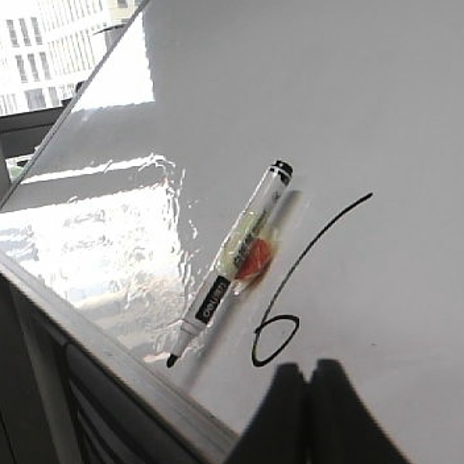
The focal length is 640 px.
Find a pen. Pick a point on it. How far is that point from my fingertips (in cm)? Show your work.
Where the fingertips would meet: at (312, 412), depth ≈ 11.7 cm
Pen: at (237, 244), depth ≈ 37.4 cm
Forward = object depth − fingertip depth = 37.4 − 11.7 = 25.7 cm
Right of the fingertips ≈ -4.2 cm
Down from the fingertips ≈ -2.7 cm
Distance = √(forward² + right² + down²) = √(25.7² + (-4.2)² + (-2.7)²) = 26.2 cm
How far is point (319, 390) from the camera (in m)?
0.10
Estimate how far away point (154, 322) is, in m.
0.44
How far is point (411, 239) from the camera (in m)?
0.32
